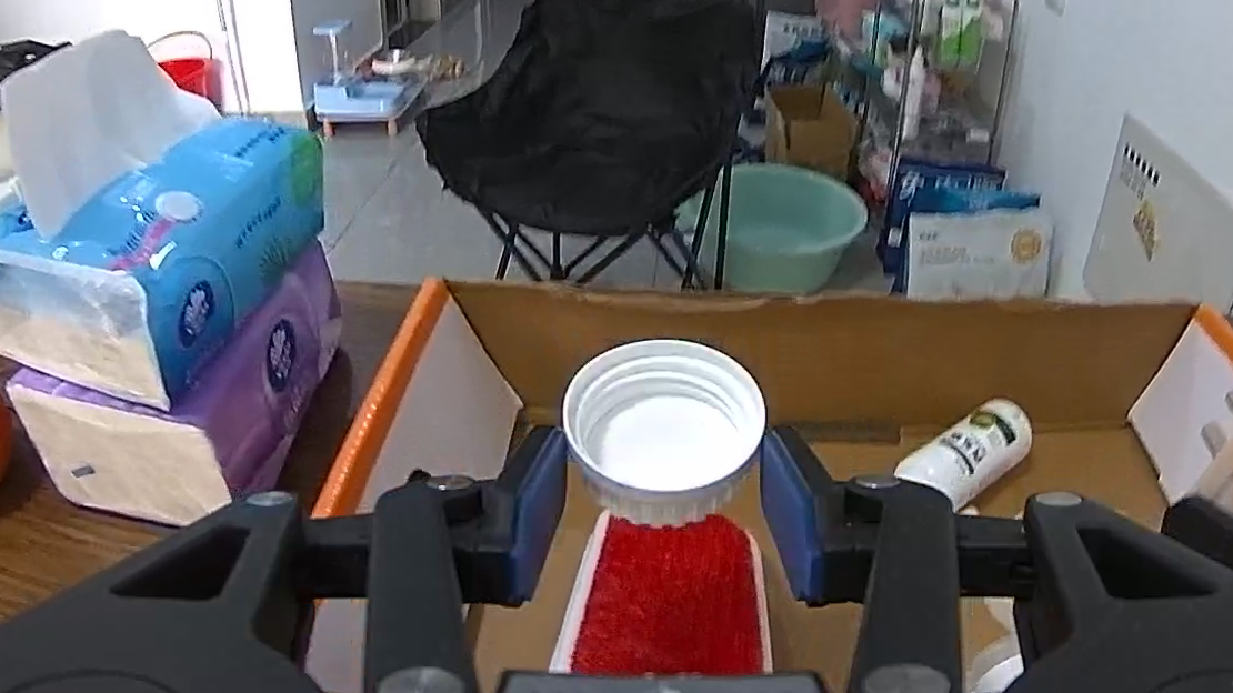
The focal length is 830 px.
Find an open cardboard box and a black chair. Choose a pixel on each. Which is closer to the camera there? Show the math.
Open cardboard box: at (817, 330), depth: about 31.7 cm
Black chair: at (600, 124), depth: about 153.9 cm
Compare the depths: 31.7 < 153.9
Closer: open cardboard box
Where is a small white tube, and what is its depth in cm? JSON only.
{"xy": [966, 455], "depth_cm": 29.0}
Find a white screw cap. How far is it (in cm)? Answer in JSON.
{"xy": [663, 430], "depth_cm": 15.7}
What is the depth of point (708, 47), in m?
1.468
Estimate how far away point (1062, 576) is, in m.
0.075
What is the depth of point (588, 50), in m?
1.545
